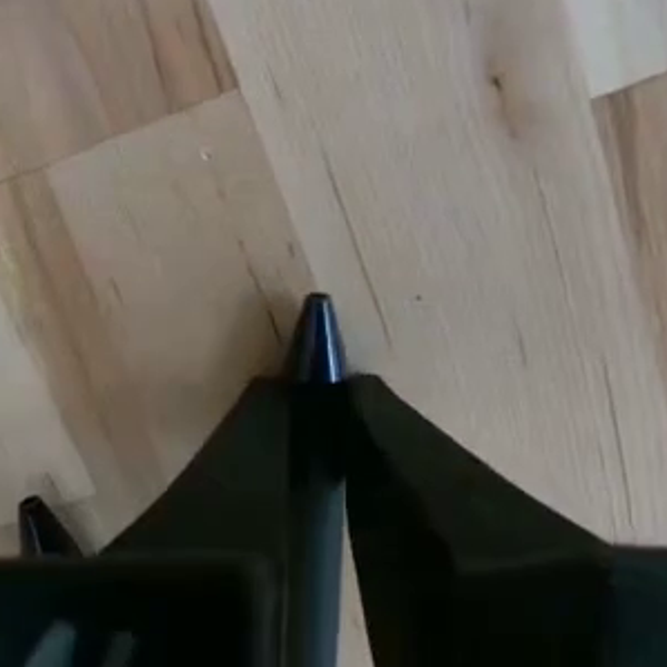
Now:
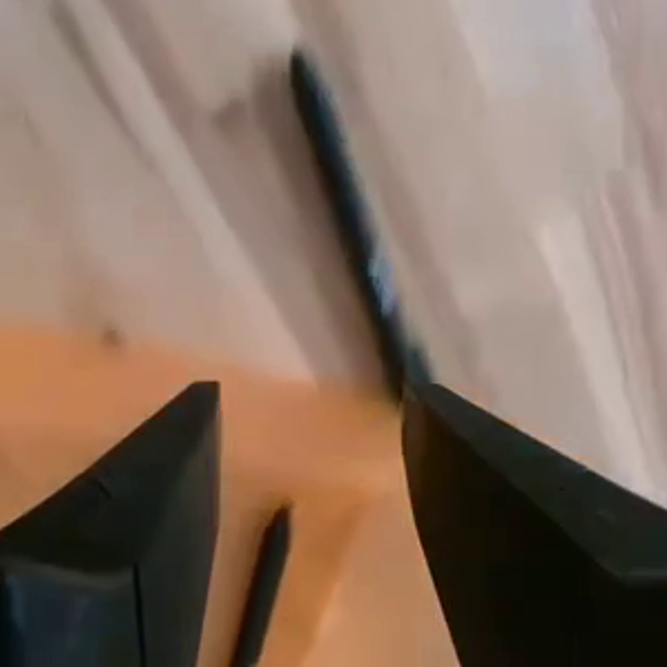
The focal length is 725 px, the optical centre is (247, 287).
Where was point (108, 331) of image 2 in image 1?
out of view
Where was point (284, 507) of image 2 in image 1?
out of view
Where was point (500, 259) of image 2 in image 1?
out of view
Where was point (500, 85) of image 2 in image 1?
hidden
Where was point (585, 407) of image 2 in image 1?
out of view
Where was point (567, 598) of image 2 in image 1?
on the gripper
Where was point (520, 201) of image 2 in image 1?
out of view
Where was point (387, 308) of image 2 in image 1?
out of view
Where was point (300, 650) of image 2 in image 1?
out of view
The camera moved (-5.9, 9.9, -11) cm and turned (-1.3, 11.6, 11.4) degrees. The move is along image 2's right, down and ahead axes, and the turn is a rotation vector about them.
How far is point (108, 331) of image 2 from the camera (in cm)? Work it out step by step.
Match in image 1: out of view, so can't triangulate
Depth by eye ≈ 21.2 cm
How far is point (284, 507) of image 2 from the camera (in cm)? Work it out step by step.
Match in image 1: out of view, so can't triangulate
Depth by eye ≈ 24.7 cm
